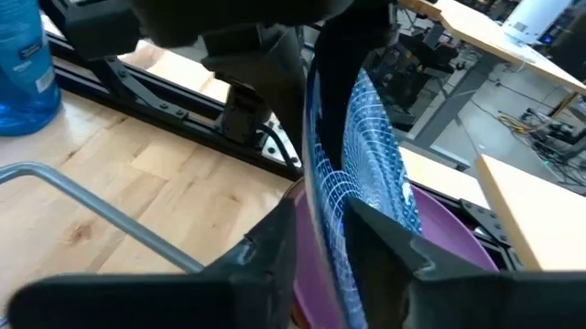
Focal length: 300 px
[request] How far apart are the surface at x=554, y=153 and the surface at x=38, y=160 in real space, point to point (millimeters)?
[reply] About 4073 millimeters.
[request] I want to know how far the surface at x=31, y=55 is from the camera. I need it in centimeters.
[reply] 26.6 centimeters, roughly.
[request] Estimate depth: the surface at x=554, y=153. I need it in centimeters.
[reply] Depth: 308.5 centimeters.
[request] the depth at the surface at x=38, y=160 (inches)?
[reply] It's 10.9 inches away.
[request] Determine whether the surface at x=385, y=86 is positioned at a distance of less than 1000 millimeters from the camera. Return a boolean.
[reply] False
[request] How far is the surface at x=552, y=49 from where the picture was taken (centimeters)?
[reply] Maybe 314.8 centimeters.
